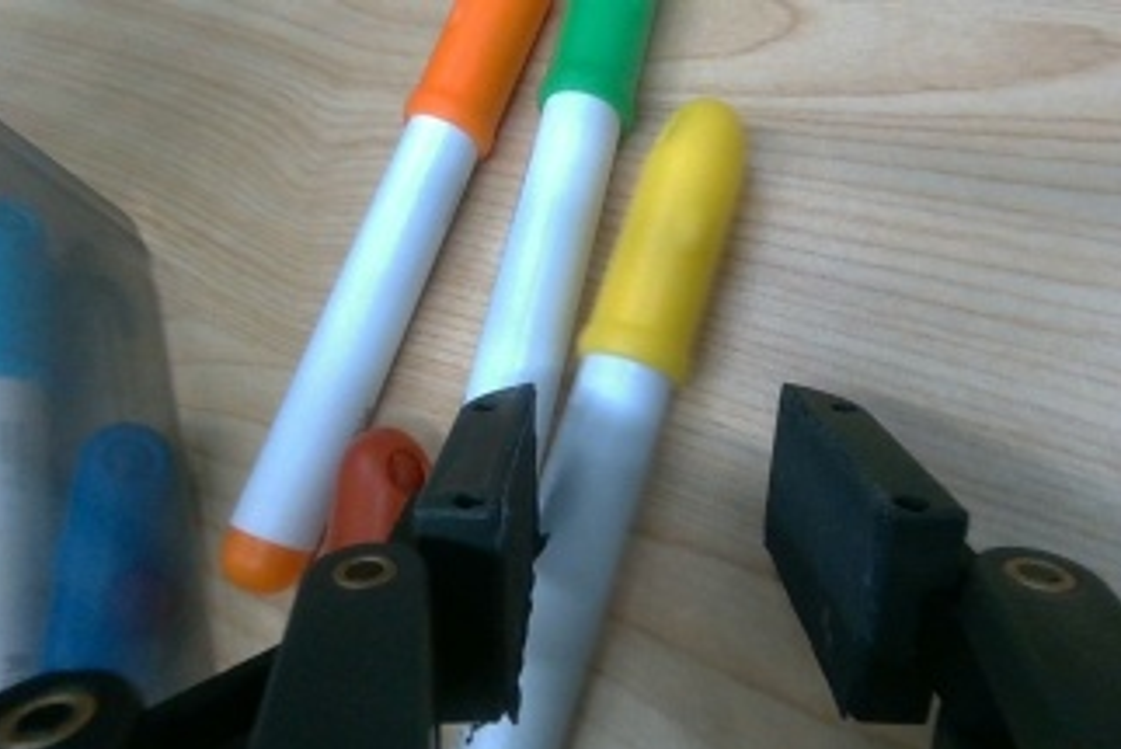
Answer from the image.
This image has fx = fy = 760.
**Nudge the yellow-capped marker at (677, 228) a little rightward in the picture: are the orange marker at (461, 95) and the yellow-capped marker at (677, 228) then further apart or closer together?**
further apart

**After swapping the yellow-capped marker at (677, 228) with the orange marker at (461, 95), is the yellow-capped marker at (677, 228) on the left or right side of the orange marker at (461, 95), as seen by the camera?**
left

